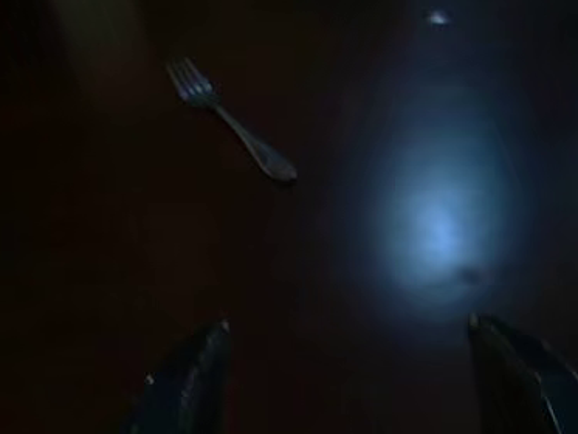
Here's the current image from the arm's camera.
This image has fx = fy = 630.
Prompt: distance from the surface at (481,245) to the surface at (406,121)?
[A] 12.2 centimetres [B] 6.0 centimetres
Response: [A]

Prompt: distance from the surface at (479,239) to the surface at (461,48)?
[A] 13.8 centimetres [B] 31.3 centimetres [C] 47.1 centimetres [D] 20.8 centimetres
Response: [D]

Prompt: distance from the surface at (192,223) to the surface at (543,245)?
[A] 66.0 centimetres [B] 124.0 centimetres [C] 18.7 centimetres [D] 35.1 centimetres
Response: [C]

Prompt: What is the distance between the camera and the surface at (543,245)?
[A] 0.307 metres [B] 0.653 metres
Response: [A]

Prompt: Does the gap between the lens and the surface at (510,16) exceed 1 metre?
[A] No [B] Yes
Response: [A]

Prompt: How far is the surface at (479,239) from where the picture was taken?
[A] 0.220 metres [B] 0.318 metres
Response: [B]

